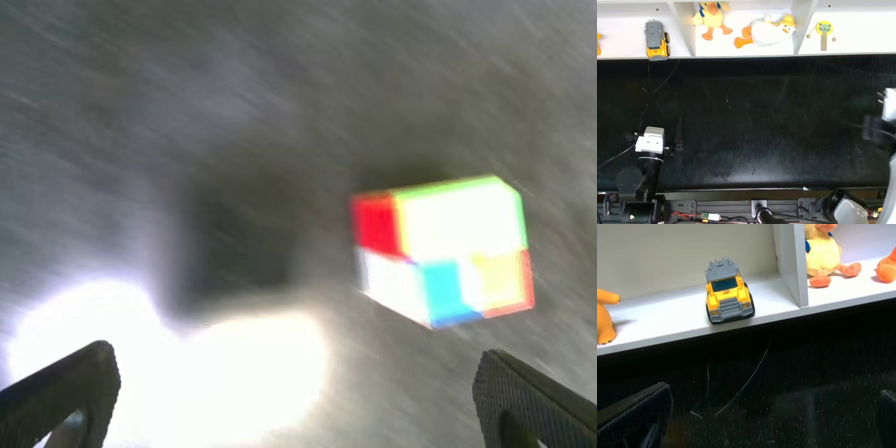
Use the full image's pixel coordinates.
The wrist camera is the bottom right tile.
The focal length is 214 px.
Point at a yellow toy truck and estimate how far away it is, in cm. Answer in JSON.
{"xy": [728, 290], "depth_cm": 27.6}
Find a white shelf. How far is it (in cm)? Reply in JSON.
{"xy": [674, 323], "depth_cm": 32.1}
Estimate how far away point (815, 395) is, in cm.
28.8
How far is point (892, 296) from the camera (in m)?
0.297
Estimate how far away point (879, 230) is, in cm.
39.6
